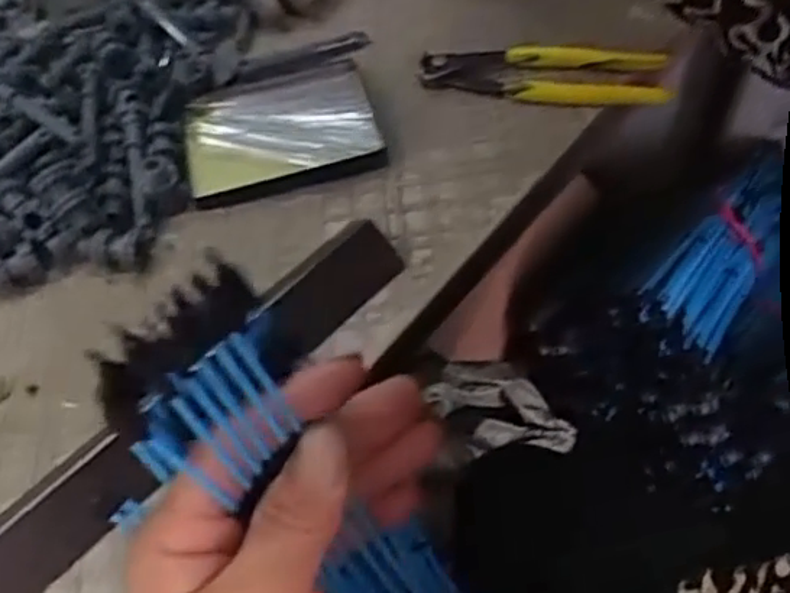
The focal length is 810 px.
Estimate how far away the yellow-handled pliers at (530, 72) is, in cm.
54.6
